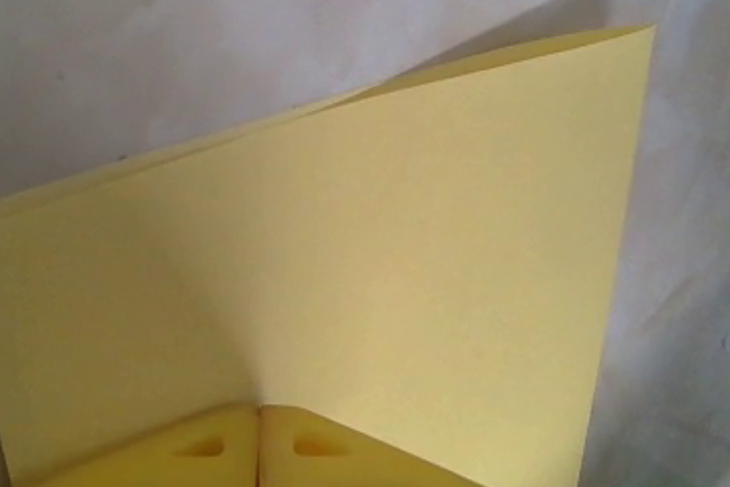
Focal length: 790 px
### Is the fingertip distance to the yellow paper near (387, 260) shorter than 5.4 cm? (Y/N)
Y

